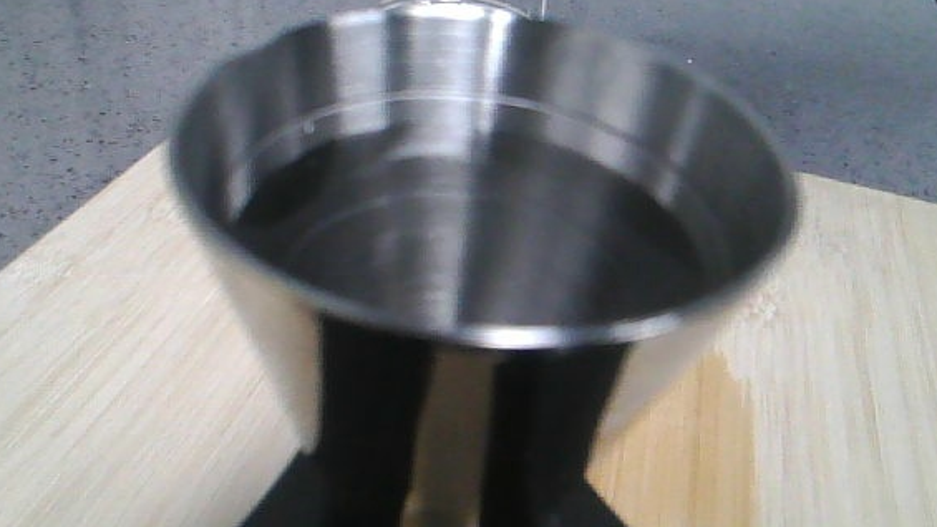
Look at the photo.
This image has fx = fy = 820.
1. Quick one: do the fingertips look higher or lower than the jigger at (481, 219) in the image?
In the image, the fingertips appear lower than the jigger at (481, 219).
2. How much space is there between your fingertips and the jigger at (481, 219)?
Distance is 36 millimeters.
